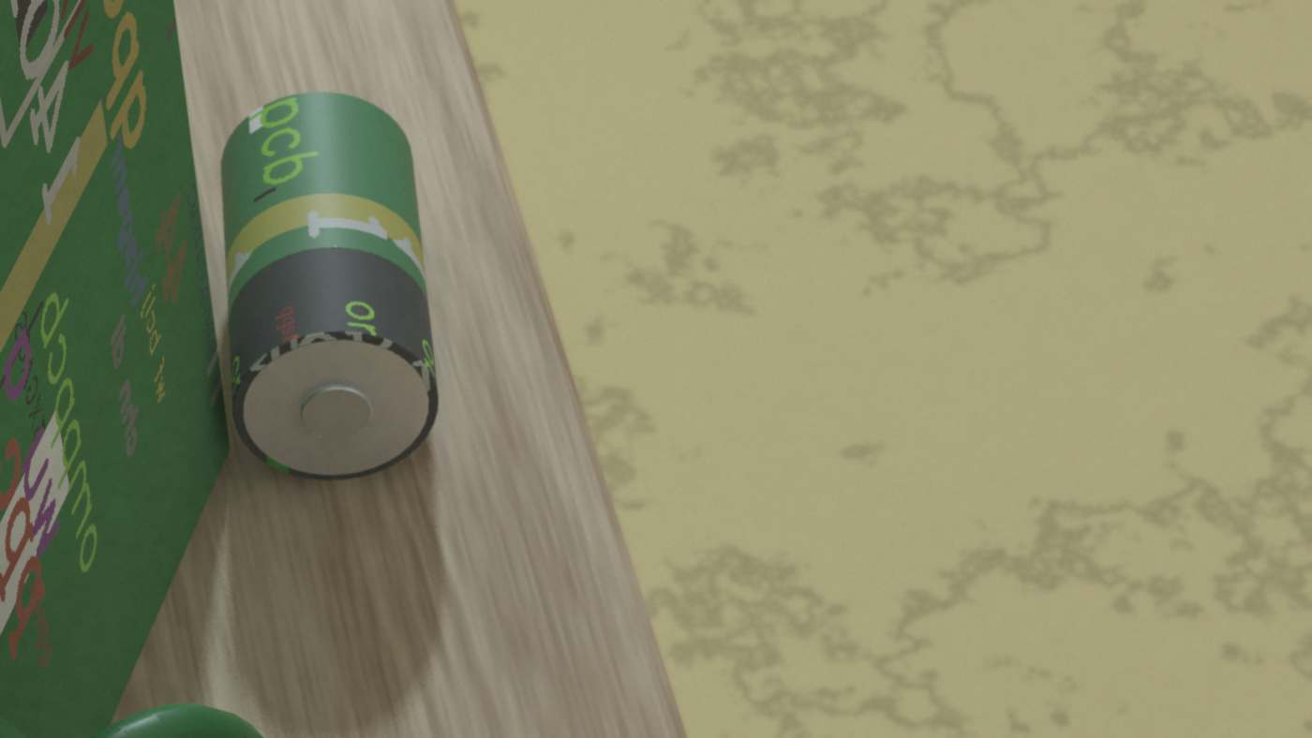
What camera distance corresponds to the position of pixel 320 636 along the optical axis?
0.60 meters

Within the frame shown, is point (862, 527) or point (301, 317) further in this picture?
point (862, 527)

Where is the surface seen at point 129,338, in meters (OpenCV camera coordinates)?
(-0.078, -0.005, 0.568)

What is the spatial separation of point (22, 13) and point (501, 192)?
0.18 m

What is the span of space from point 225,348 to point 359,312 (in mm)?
49

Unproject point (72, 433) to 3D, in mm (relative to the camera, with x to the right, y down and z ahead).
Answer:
(-84, 9, 548)

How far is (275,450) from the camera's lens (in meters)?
0.62

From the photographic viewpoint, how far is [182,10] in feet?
2.35

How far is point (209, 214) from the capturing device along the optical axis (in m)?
0.67

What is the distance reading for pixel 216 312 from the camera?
2.147 ft

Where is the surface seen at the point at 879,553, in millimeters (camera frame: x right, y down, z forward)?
(98, 81, 1679)

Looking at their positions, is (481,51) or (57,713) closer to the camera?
(57,713)

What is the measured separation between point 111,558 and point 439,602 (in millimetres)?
57

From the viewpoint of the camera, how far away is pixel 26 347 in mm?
523

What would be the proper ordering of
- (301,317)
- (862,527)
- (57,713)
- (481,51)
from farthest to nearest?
(481,51)
(862,527)
(301,317)
(57,713)

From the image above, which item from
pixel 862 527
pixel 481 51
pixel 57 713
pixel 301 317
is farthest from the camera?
pixel 481 51

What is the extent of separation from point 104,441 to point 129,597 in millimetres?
34

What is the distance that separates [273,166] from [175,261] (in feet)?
0.17

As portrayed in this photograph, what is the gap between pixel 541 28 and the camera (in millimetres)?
1954

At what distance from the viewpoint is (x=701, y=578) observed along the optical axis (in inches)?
65.76

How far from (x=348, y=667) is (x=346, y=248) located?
0.07 metres

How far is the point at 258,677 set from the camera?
23.35 inches

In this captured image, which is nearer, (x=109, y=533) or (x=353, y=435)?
(x=109, y=533)
